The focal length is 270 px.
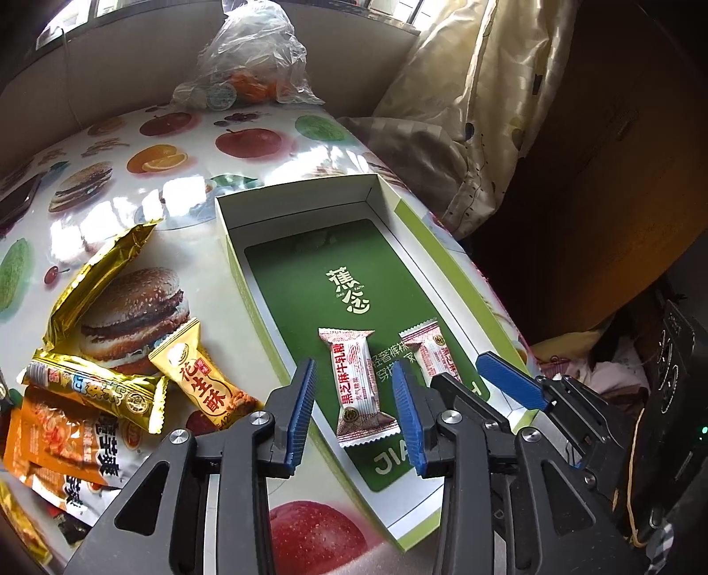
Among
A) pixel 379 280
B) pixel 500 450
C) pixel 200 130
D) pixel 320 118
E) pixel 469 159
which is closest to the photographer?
pixel 500 450

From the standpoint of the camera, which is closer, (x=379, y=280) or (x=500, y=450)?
(x=500, y=450)

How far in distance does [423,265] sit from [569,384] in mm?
154

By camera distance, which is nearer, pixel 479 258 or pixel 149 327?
pixel 149 327

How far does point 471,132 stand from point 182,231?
0.542 m

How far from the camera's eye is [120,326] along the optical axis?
5.24 inches

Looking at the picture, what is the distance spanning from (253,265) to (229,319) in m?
0.044

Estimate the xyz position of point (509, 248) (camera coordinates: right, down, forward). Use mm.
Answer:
(533, -164, 803)

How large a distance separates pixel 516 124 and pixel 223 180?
580mm

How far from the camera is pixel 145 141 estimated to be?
0.763ft

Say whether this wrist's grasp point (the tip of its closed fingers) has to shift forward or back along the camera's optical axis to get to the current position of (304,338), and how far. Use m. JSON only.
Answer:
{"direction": "forward", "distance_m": 0.040}

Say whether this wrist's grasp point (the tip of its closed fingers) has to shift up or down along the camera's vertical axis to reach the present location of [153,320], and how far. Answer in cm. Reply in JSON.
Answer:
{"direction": "up", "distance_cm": 1.9}

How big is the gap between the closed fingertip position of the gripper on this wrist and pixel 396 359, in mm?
61

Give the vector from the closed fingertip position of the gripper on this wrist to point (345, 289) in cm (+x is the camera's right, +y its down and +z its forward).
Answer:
(-0.4, -4.0, 6.9)

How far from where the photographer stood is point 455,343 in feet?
0.666

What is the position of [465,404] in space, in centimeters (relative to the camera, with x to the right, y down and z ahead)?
(6.0, 5.7, 12.7)

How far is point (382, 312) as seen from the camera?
19.8 centimetres

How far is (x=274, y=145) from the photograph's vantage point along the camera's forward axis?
0.282 m

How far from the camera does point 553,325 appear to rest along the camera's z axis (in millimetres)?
736

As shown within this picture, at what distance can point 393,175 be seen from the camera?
0.313 metres

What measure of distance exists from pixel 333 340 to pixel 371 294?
5.6 cm

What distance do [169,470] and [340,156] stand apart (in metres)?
0.335

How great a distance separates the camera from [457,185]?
0.549 metres

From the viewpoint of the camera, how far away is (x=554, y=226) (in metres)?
0.656

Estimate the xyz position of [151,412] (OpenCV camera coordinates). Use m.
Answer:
(-0.106, 0.061, 0.106)

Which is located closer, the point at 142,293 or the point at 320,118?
the point at 142,293

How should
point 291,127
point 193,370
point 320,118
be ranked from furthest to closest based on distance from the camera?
1. point 320,118
2. point 291,127
3. point 193,370
